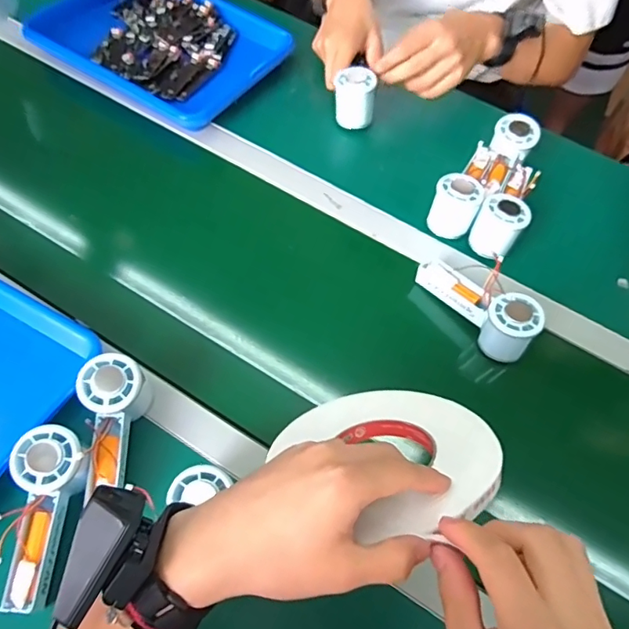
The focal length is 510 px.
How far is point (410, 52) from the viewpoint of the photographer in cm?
72.5

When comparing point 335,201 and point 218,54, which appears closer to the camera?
point 335,201

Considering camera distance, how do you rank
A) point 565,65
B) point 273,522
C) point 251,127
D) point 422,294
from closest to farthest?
1. point 273,522
2. point 422,294
3. point 251,127
4. point 565,65

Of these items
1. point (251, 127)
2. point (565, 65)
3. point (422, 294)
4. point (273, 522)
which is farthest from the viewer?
point (565, 65)

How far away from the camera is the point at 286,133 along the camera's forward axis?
0.80 meters

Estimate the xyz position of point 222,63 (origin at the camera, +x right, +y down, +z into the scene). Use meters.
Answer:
(-0.137, -0.369, 0.803)

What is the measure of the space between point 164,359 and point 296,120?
798 millimetres

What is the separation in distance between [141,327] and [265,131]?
0.79 metres

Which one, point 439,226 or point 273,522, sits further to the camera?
point 439,226

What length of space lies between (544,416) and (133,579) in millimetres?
1329

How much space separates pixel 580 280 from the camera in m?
0.67

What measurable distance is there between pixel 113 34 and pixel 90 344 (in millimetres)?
534

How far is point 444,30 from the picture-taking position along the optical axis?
2.269 feet

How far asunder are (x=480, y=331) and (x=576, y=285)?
0.18 meters

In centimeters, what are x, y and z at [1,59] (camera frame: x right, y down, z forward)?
(-62.3, -50.3, 107.0)

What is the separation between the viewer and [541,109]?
1745 mm

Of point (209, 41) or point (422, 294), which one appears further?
point (209, 41)

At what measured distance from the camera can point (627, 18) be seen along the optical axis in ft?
4.44

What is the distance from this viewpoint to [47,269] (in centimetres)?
156.1

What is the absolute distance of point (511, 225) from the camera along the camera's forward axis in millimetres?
617

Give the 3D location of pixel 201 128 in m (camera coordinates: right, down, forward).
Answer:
(-0.157, -0.255, 0.739)

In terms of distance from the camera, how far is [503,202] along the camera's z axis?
62.2cm

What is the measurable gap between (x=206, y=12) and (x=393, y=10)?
311 millimetres
